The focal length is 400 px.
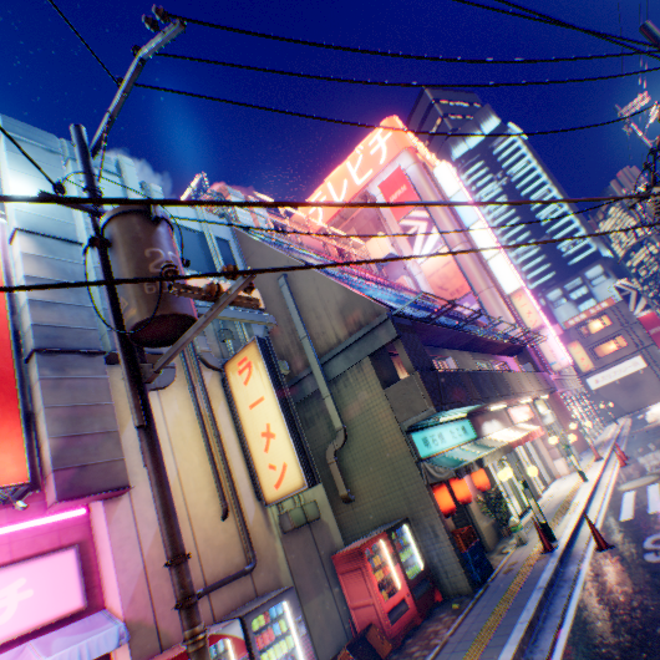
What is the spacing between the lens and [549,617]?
6652 mm

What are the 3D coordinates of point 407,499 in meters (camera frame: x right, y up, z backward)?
(2.11, -4.59, -10.32)

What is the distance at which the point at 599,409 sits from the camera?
45.5m

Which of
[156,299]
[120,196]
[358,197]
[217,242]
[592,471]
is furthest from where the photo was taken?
[358,197]

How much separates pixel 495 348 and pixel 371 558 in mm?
15275

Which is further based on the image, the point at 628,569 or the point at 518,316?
the point at 518,316

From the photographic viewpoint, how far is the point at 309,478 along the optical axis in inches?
300

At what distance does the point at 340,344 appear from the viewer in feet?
39.8

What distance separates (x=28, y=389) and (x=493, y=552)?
12.4 m

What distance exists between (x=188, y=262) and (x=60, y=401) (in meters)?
3.18

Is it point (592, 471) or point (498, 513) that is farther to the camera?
point (592, 471)

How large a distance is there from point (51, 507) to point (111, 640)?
6.73ft

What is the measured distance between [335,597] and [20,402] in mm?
7118

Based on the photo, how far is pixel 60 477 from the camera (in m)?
5.92

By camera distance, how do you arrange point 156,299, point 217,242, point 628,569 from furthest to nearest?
point 217,242 > point 628,569 > point 156,299

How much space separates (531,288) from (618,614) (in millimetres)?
81227

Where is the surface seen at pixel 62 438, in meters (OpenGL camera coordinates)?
(-4.05, -1.68, -6.23)

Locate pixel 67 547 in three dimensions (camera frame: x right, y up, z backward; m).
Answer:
(-4.11, -3.44, -6.32)

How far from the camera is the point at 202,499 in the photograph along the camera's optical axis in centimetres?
764

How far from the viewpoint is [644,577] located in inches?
260

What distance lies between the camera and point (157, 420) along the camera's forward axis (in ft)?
26.1

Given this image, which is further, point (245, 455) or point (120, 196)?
point (120, 196)

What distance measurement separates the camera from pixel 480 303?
30.9m
